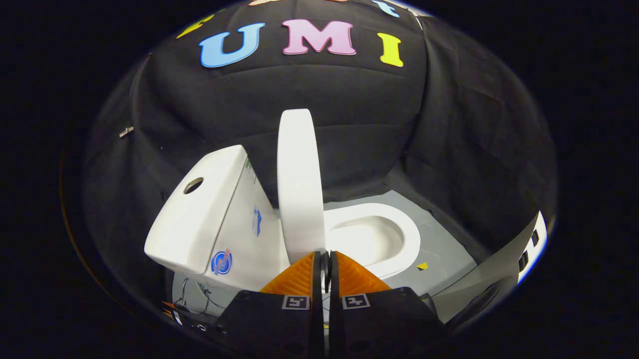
Operator: Please compute the straight-line distance between the surface at x=288, y=303 and the surface at x=446, y=113. Roughly is fine.
Robot: 114 centimeters
Operator: Please compute the straight-line distance between the surface at x=343, y=286 and the surface at x=319, y=107. Roughly is fine.
Robot: 80 centimeters
Operator: Please compute the straight-line distance between the surface at x=292, y=97 and the surface at x=424, y=230. Roughly is fine.
Robot: 121 centimeters
Operator: Check which of the surface at x=230, y=195 and the surface at x=343, y=286 is farther from the camera.
Robot: the surface at x=230, y=195
